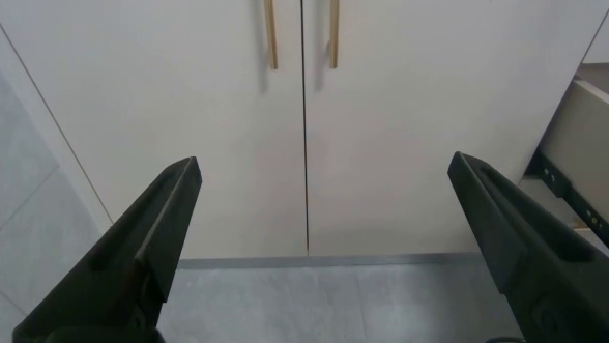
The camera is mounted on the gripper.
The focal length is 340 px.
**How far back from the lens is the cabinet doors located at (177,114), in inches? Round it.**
It's 20 in away.

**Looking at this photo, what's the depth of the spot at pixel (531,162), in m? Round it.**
I'd estimate 0.60 m.

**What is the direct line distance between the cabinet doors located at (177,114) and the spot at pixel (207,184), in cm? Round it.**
Estimated: 15 cm.

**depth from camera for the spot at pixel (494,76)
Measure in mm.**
The spot at pixel (494,76) sits about 491 mm away.

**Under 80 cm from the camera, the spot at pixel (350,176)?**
yes

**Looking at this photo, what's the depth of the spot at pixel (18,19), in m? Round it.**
I'd say 0.41 m.

